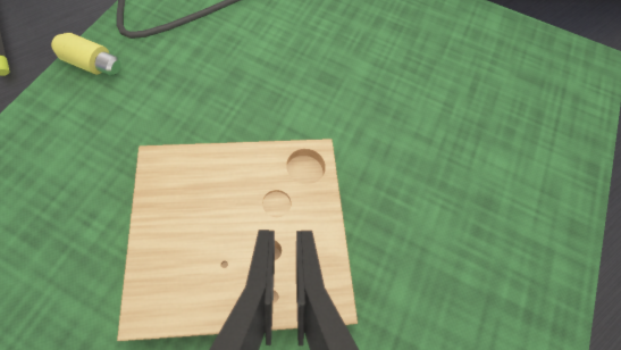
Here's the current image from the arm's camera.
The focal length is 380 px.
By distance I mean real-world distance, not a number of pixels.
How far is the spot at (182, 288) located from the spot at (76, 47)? 7.3 inches.
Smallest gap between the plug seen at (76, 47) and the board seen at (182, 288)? 2.7 inches.
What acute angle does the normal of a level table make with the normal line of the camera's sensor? 24°.
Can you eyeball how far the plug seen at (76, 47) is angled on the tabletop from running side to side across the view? 22°.
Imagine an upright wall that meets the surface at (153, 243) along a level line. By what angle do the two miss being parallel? 90°.
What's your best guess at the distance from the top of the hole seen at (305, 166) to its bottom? 0.4 inches.
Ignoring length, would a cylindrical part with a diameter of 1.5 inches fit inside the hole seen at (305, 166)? No.
